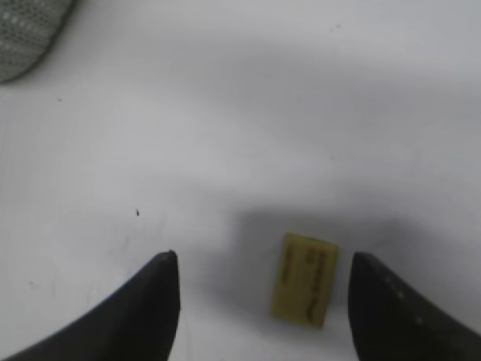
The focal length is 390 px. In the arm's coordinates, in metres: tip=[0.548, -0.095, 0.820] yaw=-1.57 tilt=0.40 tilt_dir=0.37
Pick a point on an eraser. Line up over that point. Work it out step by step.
Eraser: pixel (305, 280)
Going straight down, the gripper lands at: (275, 263)
Error right in the picture ≈ 0.013 m
Error up in the picture ≈ -0.006 m
Picture right, in the arm's axes = (cos(yaw), sin(yaw)) = (cos(-1.57), sin(-1.57)) = (0.001, -1.000)
Picture up, in the arm's axes = (-sin(yaw), cos(yaw)) = (1.000, 0.001)
Move = error right * picture right + error up * picture up = 0.013 * (0.001, -1.000) + (-0.006) * (1.000, 0.001) = (-0.006, -0.013) m
Target = tip + move = (0.548, -0.095) + (-0.006, -0.013) = (0.542, -0.108) m
Length of the move = sqrt((-0.006)^2 + (-0.013)^2) = 0.014 m
Lined up already (within 0.02 m)? 0.014 < 0.02, so yes
